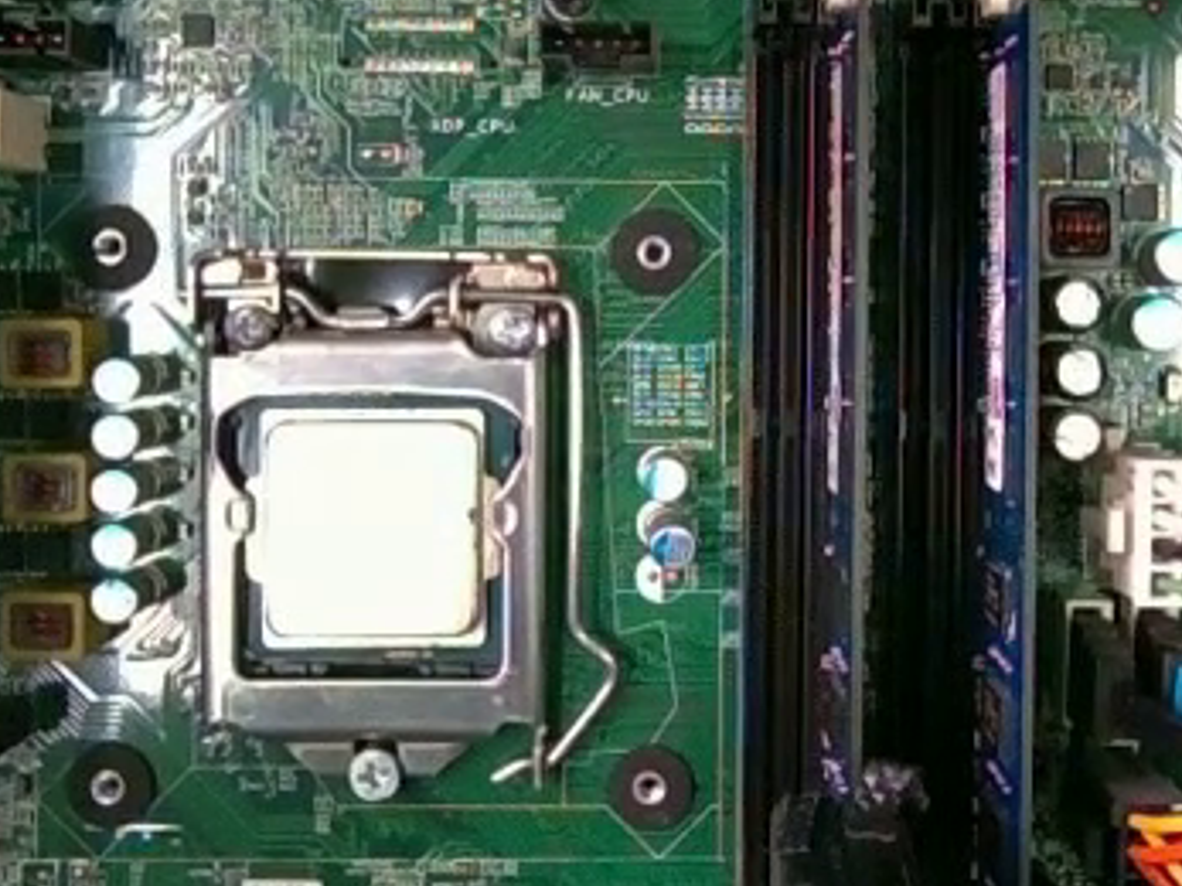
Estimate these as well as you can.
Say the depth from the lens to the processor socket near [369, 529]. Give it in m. Its depth is about 0.183 meters.
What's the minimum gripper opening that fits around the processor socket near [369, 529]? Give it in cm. roughly 3.1 centimeters
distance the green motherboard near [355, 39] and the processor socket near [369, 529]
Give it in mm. ~68 millimeters
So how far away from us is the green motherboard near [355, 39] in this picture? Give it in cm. I'd estimate 18.8 centimeters.
